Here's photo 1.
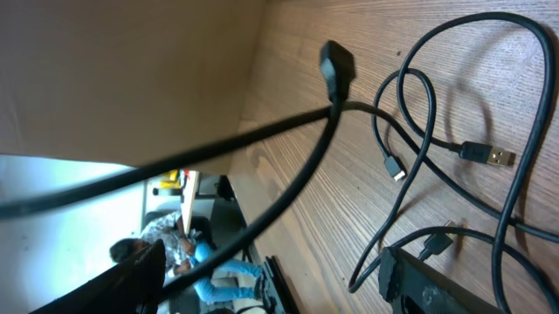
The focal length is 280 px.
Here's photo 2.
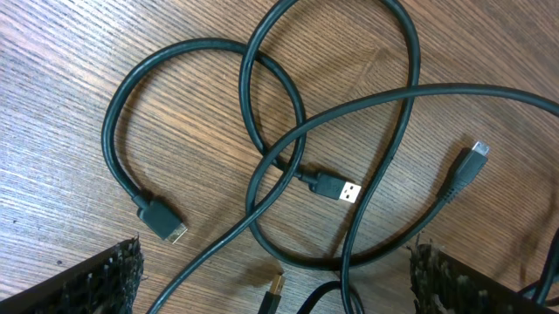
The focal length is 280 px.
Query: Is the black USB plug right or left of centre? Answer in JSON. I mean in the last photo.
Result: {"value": "left"}
